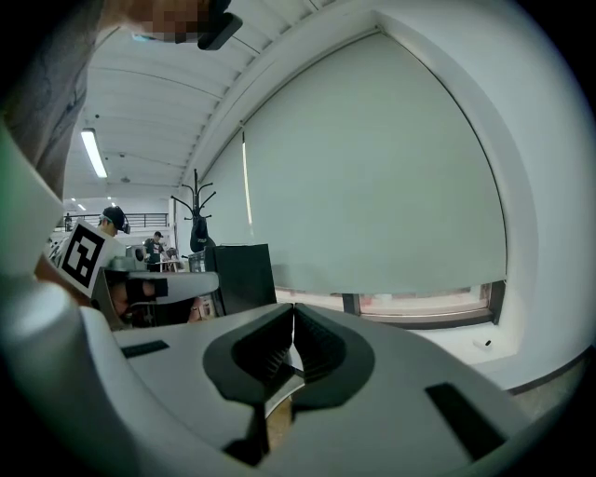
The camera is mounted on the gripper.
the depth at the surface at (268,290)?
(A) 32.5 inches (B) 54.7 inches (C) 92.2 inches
A
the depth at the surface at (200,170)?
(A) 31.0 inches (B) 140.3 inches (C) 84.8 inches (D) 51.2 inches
C
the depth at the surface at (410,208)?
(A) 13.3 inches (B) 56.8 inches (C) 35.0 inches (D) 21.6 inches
D
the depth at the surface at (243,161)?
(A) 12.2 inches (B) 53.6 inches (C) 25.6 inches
B
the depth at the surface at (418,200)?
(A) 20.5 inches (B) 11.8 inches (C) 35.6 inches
A
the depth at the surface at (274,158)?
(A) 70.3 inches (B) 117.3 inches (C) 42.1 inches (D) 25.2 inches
C
